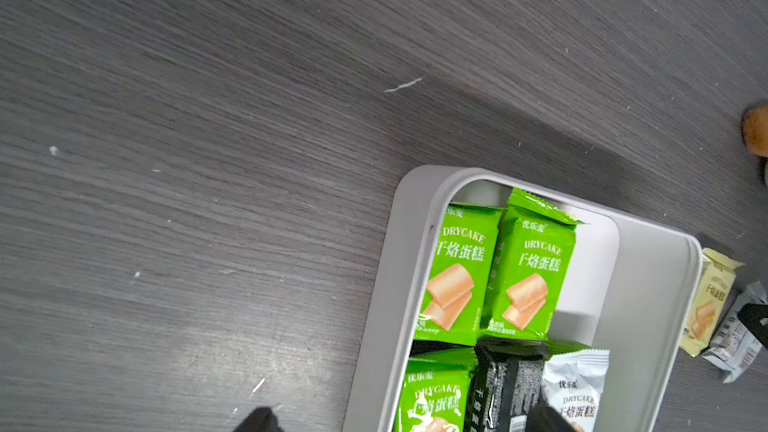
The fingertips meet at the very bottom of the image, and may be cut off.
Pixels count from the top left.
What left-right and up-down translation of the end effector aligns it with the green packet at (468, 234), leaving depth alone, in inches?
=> right 1.6 / up 0.2
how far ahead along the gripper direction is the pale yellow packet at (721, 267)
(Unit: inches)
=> 7.3
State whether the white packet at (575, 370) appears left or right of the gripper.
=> right
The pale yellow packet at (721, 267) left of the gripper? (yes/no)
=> No
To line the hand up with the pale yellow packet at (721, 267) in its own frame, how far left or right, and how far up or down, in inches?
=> right 10.9 / down 2.6
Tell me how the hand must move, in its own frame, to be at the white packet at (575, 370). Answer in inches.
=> right 4.8 / down 3.5 / forward 4.1
